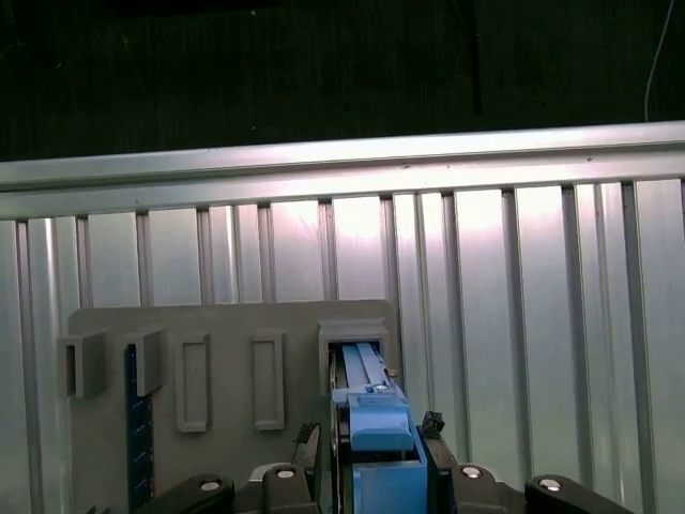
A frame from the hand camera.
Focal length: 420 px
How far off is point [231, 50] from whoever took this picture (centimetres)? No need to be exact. 106 centimetres
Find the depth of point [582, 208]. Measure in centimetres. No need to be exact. 27 centimetres
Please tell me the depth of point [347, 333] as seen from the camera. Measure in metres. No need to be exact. 0.23 metres
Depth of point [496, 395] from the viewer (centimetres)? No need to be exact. 27 centimetres
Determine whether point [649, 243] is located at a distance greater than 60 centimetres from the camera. nope
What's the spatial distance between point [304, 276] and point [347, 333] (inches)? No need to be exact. 2 inches
